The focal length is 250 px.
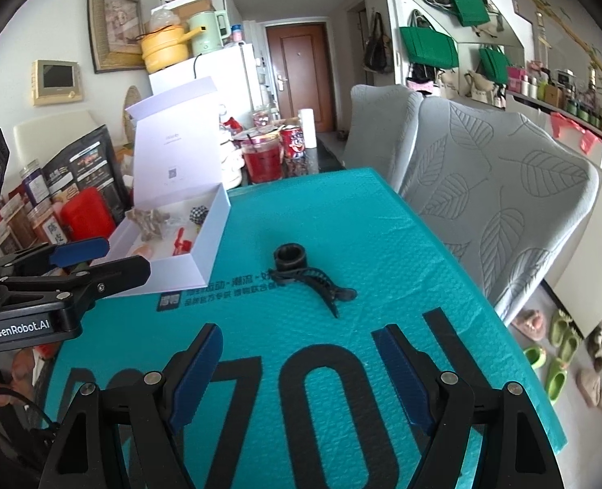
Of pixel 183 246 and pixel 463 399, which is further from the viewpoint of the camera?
pixel 183 246

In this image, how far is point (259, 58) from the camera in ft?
9.35

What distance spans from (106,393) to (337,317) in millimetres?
229

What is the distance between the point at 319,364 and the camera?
0.22 meters

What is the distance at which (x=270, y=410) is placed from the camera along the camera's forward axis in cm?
18.3

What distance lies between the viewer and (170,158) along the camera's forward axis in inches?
17.96

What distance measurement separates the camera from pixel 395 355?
9.1 cm

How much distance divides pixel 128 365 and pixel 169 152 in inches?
16.50

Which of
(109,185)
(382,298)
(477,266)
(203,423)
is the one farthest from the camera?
(109,185)

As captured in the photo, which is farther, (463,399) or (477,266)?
(477,266)

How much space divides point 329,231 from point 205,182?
26.6 centimetres

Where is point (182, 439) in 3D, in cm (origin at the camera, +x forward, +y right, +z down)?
(15.8, -11.0, 17.8)

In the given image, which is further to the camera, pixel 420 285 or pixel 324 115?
pixel 324 115

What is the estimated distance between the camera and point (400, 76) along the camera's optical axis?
1.50 m

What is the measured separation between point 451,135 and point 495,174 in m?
0.14

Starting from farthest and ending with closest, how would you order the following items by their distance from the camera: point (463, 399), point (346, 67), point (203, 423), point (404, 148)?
1. point (346, 67)
2. point (404, 148)
3. point (203, 423)
4. point (463, 399)

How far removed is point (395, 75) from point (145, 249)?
2.00 metres

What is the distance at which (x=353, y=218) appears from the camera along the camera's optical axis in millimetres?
392

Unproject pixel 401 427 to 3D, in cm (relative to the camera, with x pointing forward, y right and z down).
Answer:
(15.2, 8.3, 14.8)

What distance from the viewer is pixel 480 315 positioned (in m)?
0.21

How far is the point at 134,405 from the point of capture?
0.05 meters

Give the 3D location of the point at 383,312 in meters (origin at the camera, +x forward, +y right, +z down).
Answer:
(0.252, 0.089, 0.073)

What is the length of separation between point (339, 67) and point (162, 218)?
361.5cm
